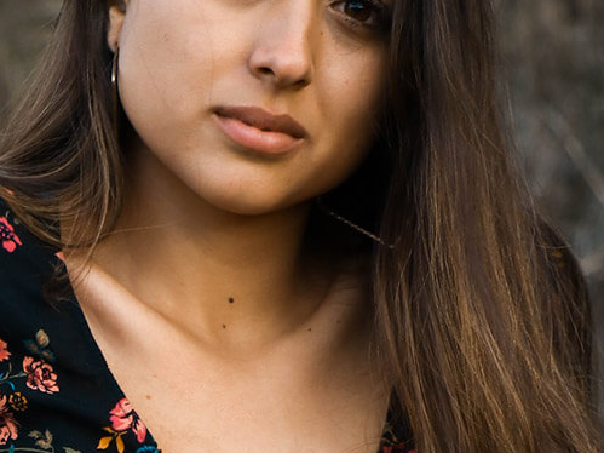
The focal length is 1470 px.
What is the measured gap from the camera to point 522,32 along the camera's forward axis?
597 cm

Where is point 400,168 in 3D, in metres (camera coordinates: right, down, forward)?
(0.15, -0.09, 2.26)

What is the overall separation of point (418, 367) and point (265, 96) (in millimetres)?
490

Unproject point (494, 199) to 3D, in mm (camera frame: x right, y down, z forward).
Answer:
(286, -40, 2250)

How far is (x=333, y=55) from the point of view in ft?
6.79

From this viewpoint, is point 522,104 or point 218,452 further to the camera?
point 522,104

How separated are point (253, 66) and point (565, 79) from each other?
4.02m

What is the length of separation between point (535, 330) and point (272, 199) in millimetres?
497

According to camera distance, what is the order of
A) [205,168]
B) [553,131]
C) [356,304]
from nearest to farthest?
1. [205,168]
2. [356,304]
3. [553,131]

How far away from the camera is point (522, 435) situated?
7.17ft

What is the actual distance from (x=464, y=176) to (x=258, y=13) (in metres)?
0.40

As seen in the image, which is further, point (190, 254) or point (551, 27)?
point (551, 27)

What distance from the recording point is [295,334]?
230cm

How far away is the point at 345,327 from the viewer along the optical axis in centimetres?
236

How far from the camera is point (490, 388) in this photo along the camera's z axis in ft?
7.16

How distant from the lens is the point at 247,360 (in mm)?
2227

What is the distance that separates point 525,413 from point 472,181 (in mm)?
351

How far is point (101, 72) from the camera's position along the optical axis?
7.35ft

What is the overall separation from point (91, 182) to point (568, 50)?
396 centimetres

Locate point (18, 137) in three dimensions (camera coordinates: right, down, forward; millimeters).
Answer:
(-453, -143, 2337)

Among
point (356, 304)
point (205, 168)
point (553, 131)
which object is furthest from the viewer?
point (553, 131)

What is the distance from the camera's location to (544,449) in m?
2.24
